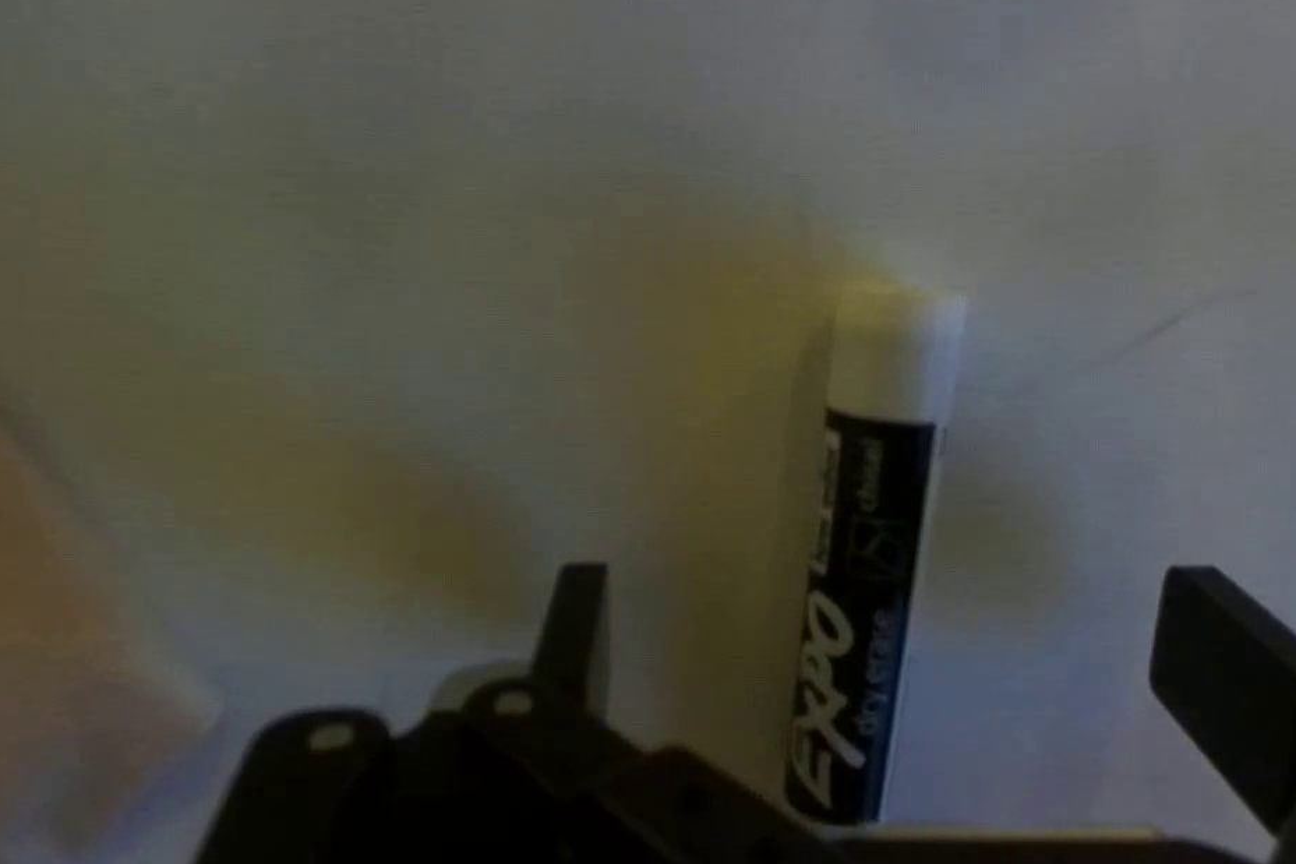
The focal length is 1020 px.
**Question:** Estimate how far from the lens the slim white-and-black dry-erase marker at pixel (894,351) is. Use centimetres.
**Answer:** Estimated at 14.8 centimetres.

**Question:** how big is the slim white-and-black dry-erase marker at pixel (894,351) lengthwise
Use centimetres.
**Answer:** It measures roughly 8.5 centimetres.

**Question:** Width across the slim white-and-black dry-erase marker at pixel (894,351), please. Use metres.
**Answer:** 0.015 metres wide.

